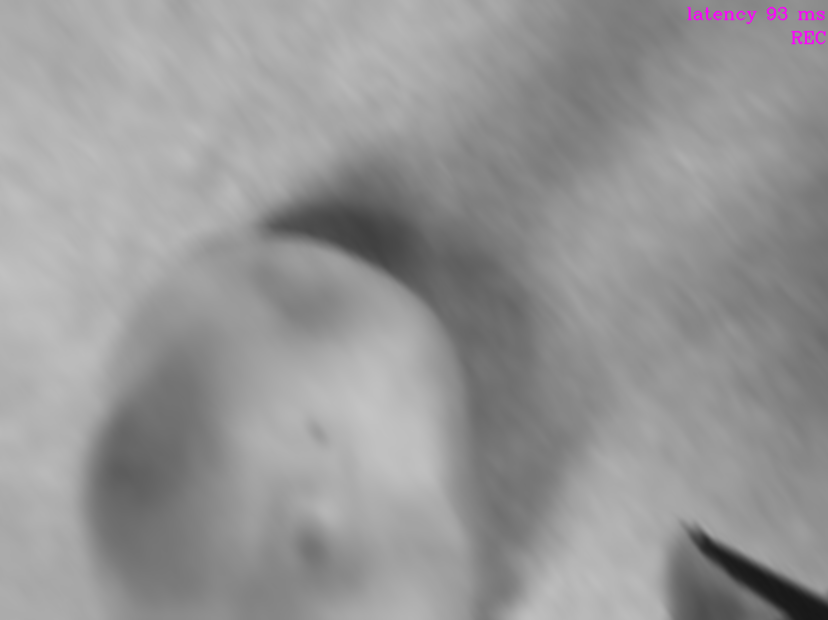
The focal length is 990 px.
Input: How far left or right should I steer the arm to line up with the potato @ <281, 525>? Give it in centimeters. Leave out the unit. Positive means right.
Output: -0.8
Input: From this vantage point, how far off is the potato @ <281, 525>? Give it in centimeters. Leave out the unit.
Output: 13.5
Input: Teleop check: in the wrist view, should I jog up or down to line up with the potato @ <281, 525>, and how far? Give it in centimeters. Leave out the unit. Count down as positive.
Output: -0.2
